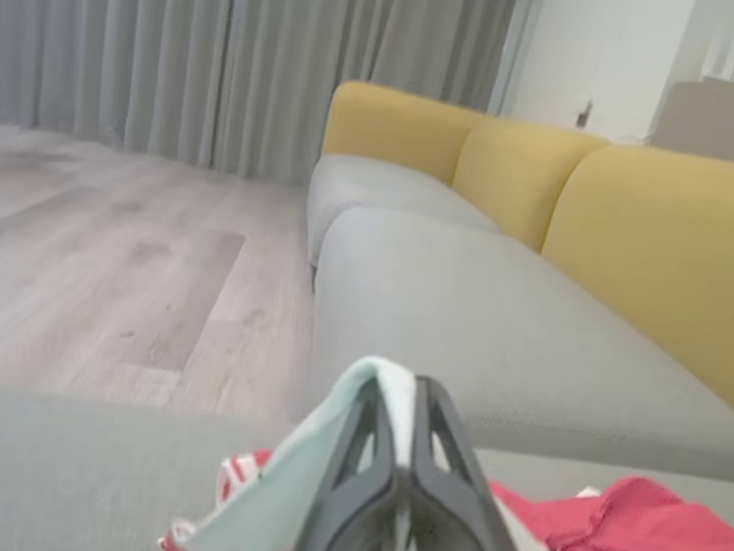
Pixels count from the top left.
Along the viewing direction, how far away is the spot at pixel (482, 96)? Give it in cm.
369

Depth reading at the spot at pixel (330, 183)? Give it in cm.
213

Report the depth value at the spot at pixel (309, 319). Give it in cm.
170

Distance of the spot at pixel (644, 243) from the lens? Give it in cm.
120

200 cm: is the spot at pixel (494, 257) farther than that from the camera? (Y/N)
N

